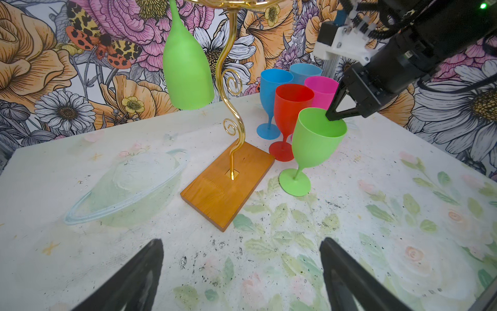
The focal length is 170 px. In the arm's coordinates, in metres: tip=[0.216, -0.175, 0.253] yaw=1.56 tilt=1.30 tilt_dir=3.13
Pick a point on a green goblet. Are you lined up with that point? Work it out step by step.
Green goblet: pixel (306, 148)
Spot straight below the gripper: below the image
Error right in the image ≈ 0.119 m
Error up in the image ≈ 0.193 m
Image right, in the arm's axes = (cos(yaw), sin(yaw)) = (cos(1.56), sin(1.56)) = (0.011, 1.000)
Image up, in the arm's axes = (-sin(yaw), cos(yaw)) = (-1.000, 0.011)
Move = error right · image right + error up · image up = 0.119 · (0.011, 1.000) + 0.193 · (-1.000, 0.011) = (-0.192, 0.121) m
Goal = tip + move = (0.216, -0.175) + (-0.192, 0.121) = (0.024, -0.054) m
Distance to move = √((-0.192)² + 0.121²) = 0.227 m
Lined up (within 0.02 m)? 0.227 ≥ 0.02, so no
